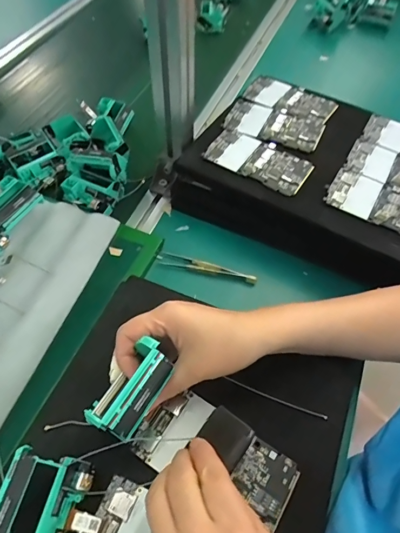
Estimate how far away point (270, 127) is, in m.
0.53
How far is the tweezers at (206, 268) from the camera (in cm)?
48.0
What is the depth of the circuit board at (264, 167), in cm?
48.9
